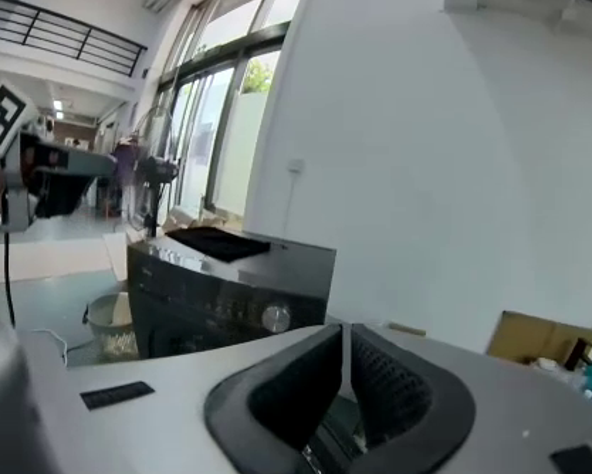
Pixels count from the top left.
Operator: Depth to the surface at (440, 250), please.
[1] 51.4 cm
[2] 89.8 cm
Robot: [2] 89.8 cm
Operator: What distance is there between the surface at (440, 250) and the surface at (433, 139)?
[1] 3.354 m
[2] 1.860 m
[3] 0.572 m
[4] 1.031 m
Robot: [3] 0.572 m
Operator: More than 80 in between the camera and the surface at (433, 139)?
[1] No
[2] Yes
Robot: [1] No
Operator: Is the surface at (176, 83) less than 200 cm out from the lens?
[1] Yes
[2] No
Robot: [2] No
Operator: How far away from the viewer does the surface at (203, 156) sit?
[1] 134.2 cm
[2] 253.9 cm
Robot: [2] 253.9 cm
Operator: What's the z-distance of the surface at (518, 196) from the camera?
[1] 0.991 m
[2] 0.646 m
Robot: [2] 0.646 m
